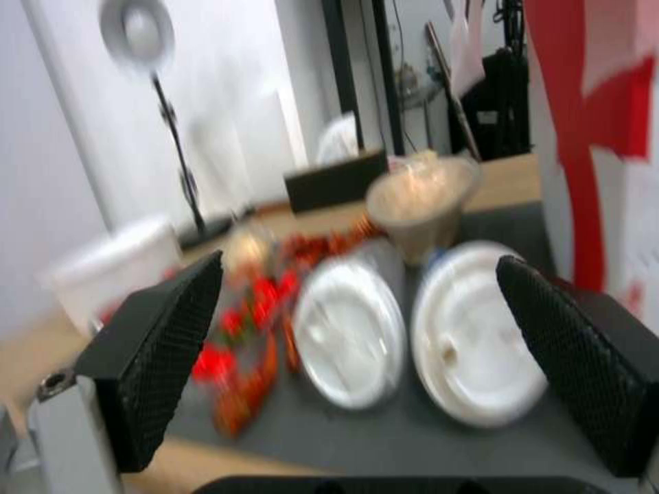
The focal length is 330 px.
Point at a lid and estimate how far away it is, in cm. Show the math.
Pixel: (349, 328)
Edges: (297, 348), (402, 317)
Apparent size = sqrt((402 - 297)^2 + (348 - 317)^2) = 109 px
Actual size ≈ 8.6 cm
Distance = focal length * actual size / apparent size = 330 * 8.6 / 109 = 26.0 cm
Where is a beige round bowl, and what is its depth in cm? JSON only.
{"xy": [415, 201], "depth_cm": 52.8}
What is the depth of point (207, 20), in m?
0.906
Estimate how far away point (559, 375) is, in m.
0.090
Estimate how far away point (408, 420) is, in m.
0.251
